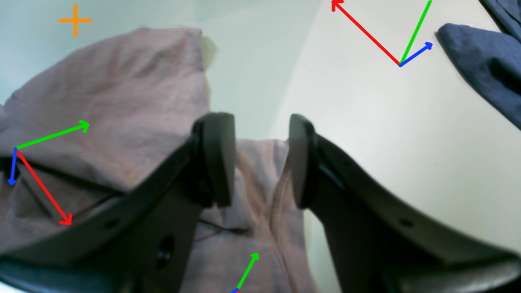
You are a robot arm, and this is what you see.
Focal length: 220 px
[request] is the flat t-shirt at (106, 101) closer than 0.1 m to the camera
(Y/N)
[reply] N
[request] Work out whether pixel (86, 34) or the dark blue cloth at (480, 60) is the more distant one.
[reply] the dark blue cloth at (480, 60)
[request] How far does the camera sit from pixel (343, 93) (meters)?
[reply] 0.242 m
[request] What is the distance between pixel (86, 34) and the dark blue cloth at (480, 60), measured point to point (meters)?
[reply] 0.445 m
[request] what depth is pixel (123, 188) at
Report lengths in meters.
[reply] 0.164 m
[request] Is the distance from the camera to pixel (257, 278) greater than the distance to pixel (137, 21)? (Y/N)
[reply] N
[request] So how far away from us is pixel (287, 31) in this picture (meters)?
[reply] 0.260 m
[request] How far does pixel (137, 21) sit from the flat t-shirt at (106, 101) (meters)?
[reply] 0.098 m
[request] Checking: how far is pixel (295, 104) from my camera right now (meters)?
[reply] 0.227 m
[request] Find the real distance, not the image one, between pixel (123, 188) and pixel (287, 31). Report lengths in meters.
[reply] 0.232 m
